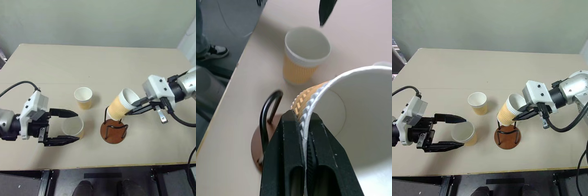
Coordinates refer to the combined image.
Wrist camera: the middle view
the shoe at pixel (213, 51) depth:
112cm
which nearer point (200, 38) or point (237, 115):
point (237, 115)
straight-line distance point (237, 115) to point (200, 38):
93cm
deeper of point (229, 151) and point (321, 9):
point (229, 151)
range to point (309, 155):
7cm
range delta point (208, 50) minus point (201, 183):
88cm
3D distance between the shoe at pixel (213, 51) and point (229, 151):
109cm
